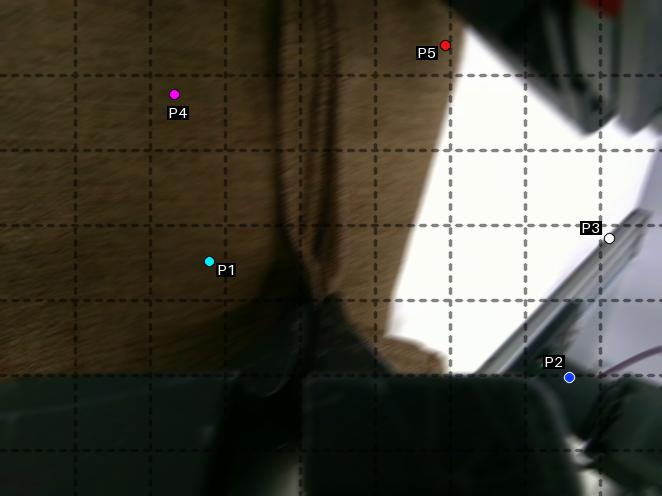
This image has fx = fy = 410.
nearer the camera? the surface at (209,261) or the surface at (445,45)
the surface at (209,261)

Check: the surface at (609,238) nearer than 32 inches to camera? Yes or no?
yes

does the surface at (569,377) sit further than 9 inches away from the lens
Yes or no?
yes

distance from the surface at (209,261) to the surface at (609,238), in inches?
about 20.4 inches

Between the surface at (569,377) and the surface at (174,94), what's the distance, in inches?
about 15.7 inches

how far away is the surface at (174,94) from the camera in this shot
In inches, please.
about 3.4 inches

